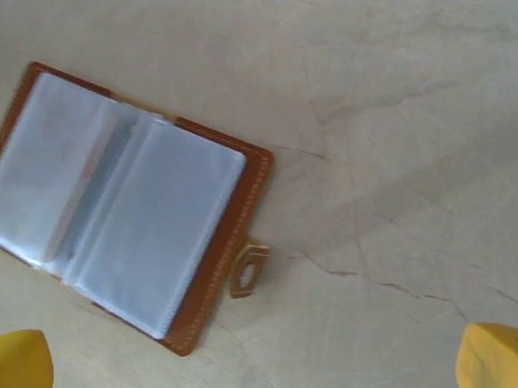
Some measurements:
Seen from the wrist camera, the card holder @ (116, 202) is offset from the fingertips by 7 cm to the left.
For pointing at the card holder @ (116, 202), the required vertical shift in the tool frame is down.
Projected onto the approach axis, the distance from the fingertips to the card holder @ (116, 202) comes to 14 cm.
